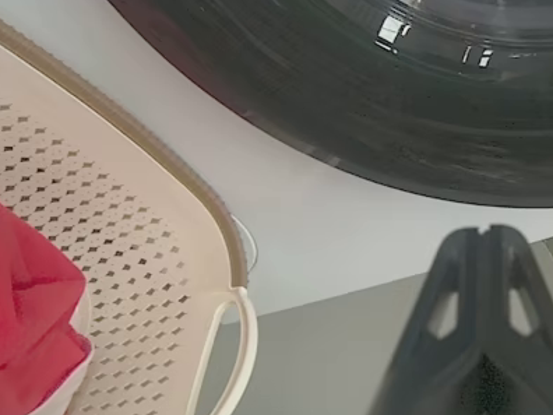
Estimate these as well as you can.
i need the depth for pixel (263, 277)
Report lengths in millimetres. ~571 mm
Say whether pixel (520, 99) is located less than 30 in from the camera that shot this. Yes
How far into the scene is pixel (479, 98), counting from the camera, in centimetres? ~40.2 cm
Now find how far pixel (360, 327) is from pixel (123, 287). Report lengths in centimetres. ~41.3 cm
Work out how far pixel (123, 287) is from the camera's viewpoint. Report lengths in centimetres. ~57.2 cm
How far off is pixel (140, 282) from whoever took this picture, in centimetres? ~56.6 cm
